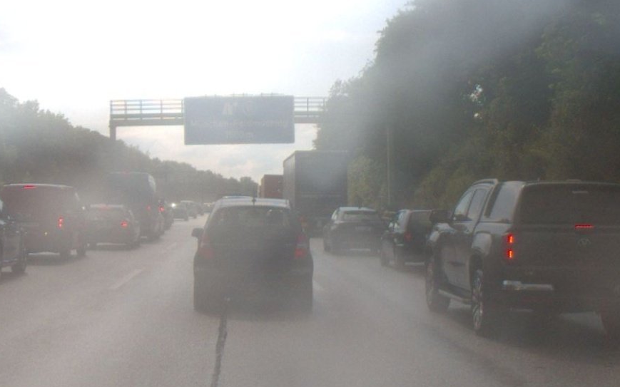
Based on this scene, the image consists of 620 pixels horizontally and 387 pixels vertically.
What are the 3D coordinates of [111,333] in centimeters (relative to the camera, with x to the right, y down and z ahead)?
(-237, 160, 1367)

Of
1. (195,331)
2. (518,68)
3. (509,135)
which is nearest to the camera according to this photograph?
(195,331)

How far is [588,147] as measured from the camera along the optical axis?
44986 millimetres

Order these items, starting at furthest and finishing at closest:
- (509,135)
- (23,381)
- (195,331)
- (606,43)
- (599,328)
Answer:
(509,135) → (606,43) → (195,331) → (599,328) → (23,381)

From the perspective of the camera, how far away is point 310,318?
51.9 ft

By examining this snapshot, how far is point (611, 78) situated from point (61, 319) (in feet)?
96.5

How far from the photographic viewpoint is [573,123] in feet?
147

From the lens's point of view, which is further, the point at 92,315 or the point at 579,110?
the point at 579,110

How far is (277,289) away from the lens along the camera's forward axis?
1615cm

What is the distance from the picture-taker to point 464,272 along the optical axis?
1261cm

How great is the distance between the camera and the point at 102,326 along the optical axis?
14.3 meters

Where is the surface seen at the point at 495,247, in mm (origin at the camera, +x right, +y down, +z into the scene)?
(2068, 579, 12941)

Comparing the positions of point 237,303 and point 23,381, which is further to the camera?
point 237,303

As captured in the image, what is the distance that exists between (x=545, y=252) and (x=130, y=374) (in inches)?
195

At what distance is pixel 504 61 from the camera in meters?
58.8

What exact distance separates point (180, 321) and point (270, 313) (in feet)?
5.69

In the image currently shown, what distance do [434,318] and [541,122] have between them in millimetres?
41431

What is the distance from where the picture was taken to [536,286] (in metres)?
12.7

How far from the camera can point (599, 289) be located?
12861 millimetres

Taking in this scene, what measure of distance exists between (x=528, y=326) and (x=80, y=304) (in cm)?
770

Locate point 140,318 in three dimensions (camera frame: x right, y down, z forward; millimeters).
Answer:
(-2273, 1596, 15302)

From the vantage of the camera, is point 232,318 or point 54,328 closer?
point 54,328

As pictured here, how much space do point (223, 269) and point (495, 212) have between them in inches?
163
